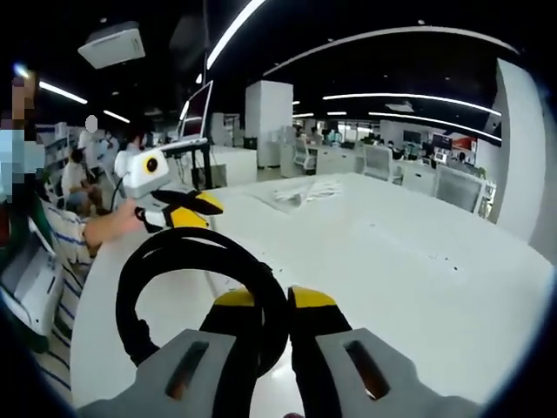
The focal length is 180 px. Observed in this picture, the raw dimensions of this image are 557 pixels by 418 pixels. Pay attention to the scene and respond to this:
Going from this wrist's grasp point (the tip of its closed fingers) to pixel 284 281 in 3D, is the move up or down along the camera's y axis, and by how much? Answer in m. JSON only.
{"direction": "down", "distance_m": 0.046}

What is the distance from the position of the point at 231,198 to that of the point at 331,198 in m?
0.308

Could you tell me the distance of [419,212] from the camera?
47.7 centimetres

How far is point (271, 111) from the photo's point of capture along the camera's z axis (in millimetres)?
4308

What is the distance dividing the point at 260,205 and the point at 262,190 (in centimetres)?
13.3

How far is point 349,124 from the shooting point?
4.709 meters

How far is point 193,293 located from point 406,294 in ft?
1.002

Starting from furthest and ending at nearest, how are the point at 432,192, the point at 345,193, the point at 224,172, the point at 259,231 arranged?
the point at 224,172, the point at 432,192, the point at 345,193, the point at 259,231

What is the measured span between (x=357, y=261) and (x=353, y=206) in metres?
0.253

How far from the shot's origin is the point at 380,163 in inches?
79.08

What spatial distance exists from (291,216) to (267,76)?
15.813ft

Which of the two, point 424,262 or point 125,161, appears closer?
point 125,161

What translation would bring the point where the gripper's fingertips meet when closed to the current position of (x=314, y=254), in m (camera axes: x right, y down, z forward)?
(0.054, 0.025, 0.183)

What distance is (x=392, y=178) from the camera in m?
1.957

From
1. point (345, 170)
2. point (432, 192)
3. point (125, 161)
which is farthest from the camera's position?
point (345, 170)

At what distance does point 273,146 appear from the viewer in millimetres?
4549

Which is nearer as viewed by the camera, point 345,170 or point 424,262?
point 424,262

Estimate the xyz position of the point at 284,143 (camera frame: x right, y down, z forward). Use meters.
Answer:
(0.161, -1.464, 3.961)

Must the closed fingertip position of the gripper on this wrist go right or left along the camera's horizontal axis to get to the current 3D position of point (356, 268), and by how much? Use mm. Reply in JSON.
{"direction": "right", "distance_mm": 117}

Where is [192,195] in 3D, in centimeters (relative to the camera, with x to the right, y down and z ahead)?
(-12.5, -1.9, 25.4)

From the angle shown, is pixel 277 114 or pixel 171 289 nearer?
pixel 171 289

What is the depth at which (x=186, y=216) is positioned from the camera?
0.700 feet

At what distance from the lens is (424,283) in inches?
8.43

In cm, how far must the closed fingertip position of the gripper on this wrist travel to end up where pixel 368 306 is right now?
14.8

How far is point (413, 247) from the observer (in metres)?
0.307

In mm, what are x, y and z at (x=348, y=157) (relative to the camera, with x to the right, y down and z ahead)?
(1059, -761, 2518)

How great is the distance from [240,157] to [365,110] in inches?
170.90
